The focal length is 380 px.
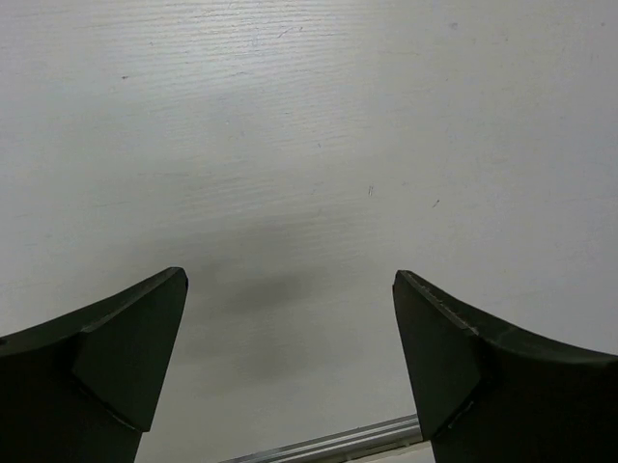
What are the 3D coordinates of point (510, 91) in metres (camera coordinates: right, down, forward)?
(0.146, -0.101, 0.263)

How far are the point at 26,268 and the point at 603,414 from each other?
0.937ft

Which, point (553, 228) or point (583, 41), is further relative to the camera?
point (553, 228)

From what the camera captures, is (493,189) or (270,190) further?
(493,189)

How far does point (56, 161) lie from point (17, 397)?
0.20 m

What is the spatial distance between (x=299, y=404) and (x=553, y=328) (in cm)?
23.0

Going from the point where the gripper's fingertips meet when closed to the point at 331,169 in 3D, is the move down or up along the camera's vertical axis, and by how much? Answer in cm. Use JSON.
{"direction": "up", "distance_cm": 6.1}

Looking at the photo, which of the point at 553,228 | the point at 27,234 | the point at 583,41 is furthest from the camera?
the point at 553,228

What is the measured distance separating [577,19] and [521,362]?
11.82 inches

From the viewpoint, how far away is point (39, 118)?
0.22 m

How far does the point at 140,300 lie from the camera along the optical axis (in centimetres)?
11.0

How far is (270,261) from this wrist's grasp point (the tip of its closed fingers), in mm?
117

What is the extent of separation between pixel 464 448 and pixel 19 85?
0.27 metres

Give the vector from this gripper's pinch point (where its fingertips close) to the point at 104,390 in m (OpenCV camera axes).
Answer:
(-0.042, 0.021, -0.059)

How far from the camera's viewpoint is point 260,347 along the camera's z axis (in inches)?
11.10

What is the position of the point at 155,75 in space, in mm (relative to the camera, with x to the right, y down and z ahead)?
(-86, -95, 223)

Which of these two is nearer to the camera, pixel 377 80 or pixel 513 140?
pixel 377 80

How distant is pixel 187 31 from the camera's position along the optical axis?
22.0 centimetres

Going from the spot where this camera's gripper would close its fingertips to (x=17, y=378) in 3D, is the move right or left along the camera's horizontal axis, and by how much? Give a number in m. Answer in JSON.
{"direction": "left", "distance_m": 0.043}

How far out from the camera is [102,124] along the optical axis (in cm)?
22.5

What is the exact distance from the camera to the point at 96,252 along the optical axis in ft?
0.80

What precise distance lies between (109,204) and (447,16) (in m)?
0.25

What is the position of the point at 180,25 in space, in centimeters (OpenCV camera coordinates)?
(-7.1, -12.2, 21.8)

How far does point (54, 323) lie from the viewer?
9.0cm

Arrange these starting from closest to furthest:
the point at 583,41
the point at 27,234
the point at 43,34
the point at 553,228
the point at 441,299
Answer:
the point at 441,299
the point at 43,34
the point at 27,234
the point at 583,41
the point at 553,228

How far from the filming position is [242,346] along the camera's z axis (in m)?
0.28

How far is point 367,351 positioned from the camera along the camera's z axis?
30.0cm
